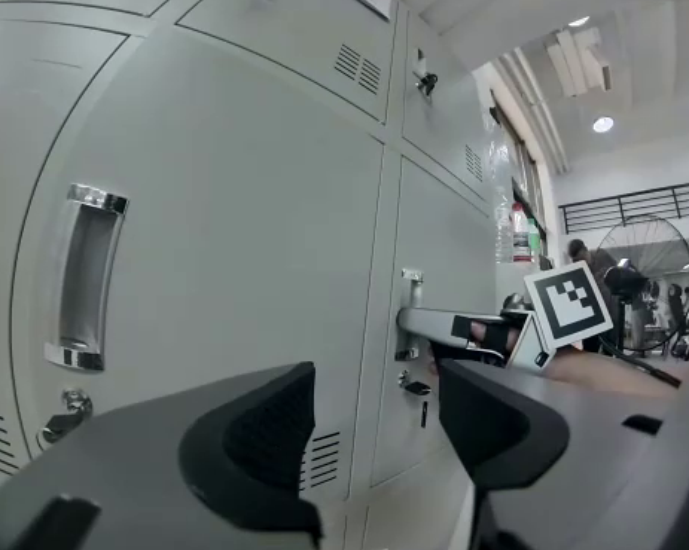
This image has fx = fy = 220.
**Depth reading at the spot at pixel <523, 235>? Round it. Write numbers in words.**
Fifty-four centimetres.

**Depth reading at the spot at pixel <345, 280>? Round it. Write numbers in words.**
Twenty-one centimetres.

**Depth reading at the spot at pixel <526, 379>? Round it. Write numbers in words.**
Seven centimetres.

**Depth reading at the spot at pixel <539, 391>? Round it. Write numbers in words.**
Six centimetres.

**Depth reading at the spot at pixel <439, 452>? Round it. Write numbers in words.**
Twenty-nine centimetres.

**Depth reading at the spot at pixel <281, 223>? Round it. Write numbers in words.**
Eighteen centimetres.

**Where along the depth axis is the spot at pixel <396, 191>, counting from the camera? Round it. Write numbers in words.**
Twenty-five centimetres.

